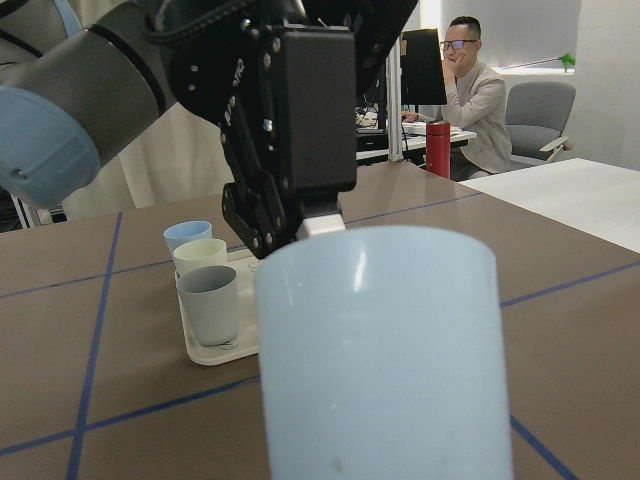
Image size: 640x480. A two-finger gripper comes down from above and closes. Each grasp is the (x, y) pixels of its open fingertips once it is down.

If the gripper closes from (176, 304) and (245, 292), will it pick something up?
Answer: Yes

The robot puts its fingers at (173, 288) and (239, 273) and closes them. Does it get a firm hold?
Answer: No

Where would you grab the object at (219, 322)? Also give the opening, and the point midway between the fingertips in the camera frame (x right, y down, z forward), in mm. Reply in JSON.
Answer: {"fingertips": [[174, 308], [246, 291]], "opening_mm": 90, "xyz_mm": [-139, 78, 585]}

